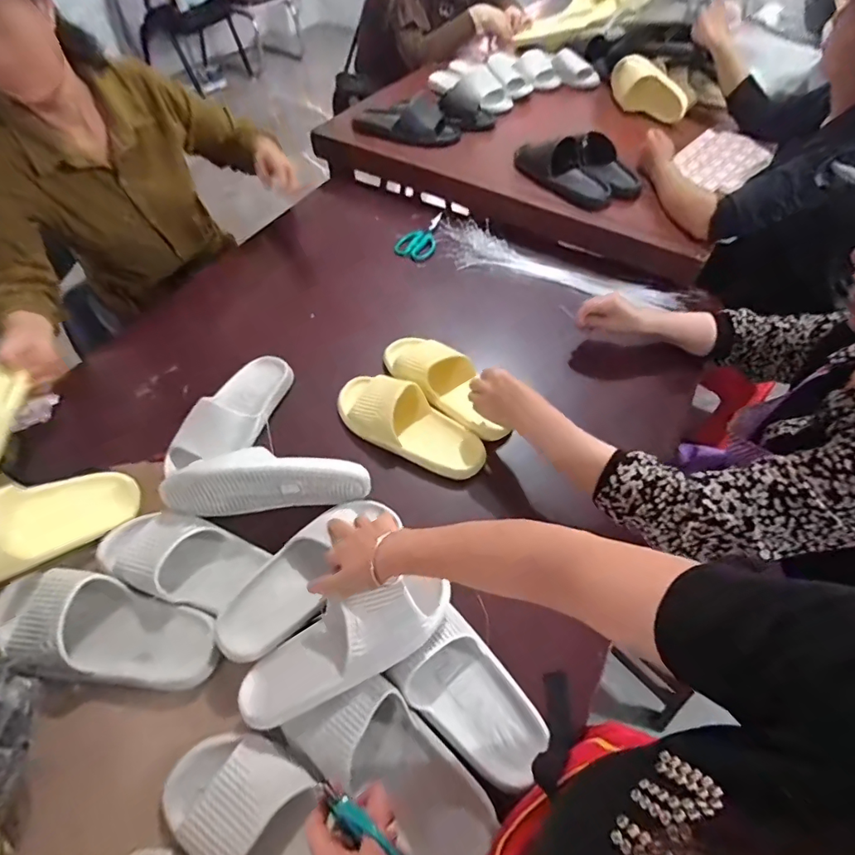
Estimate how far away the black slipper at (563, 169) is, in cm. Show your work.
Edges: (518, 148), (610, 202)
True size across the line of sight ≈ 23.8 cm
Apparent size = √((610 - 518)² + (202 - 148)²) = 107 px
Focal length ≈ 480 px
Depth = focal length × true size / apparent size = 480 × 23.8 / 107 = 106.8 cm
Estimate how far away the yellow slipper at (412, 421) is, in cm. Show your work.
Edges: (340, 389), (485, 459)
True size across the line of sight ≈ 25.2 cm
Apparent size = √((485 - 340)² + (459 - 389)²) = 161 px
Depth = focal length × true size / apparent size = 480 × 25.2 / 161 = 75.1 cm
